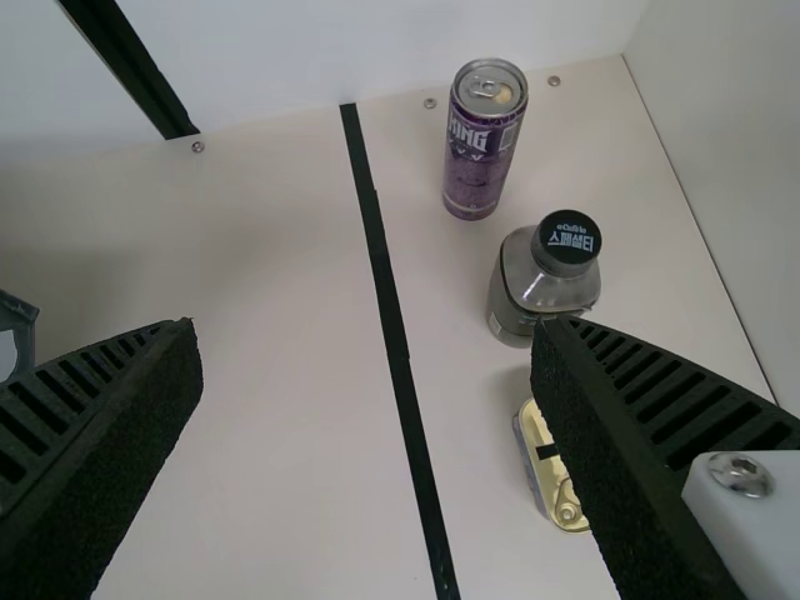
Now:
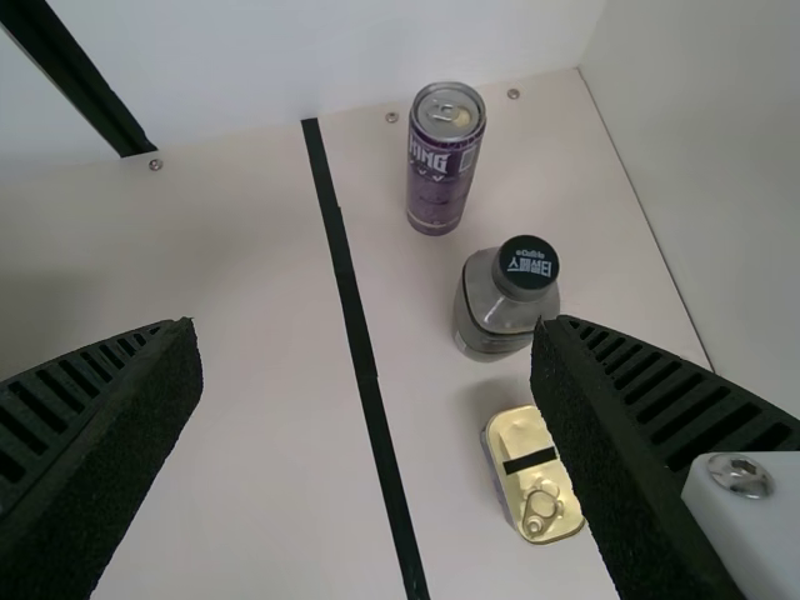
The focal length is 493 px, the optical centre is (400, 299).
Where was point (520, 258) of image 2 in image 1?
[561, 232]
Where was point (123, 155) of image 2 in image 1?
[167, 137]
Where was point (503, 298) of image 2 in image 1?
[542, 274]
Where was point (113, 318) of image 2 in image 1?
[152, 294]
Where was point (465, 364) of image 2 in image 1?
[499, 349]
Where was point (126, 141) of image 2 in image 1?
[171, 124]
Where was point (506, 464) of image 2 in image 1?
[540, 449]
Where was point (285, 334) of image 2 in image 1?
[319, 314]
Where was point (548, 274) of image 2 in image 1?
[590, 249]
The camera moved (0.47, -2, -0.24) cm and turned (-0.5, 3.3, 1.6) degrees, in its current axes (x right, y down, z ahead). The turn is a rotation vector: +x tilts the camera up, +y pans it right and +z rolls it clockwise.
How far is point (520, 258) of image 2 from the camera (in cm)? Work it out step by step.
In image 1: (561, 232)
Lens distortion: small
Corrected for the turn = (561, 232) rotated by (0.5, -3.3, -1.6) degrees = (528, 225)
Disparity in y = 225 - 258 = -33 px
Pixels from centre = 225 - 299 = -74 px
Depth = (focal length * move down - pixels from centre * move ahead) / disparity = (493 * (-2) - (-74) * (-0.24)) / (-33) = (-986 - 17.76) / (-33) = -1003.76 / (-33) = 30.4 cm
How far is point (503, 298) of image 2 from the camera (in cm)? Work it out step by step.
In image 1: (542, 274)
Lens distortion: small
Corrected for the turn = (542, 274) rotated by (0.5, -3.3, -1.6) degrees = (511, 267)
Disparity in y = 267 - 298 = -31 px
Pixels from centre = 267 - 299 = -32 px
Depth = (focal length * move down - pixels from centre * move ahead) / disparity = (493 * (-2) - (-32) * (-0.24)) / (-31) = (-986 - 7.68) / (-31) = -993.68 / (-31) = 32.1 cm
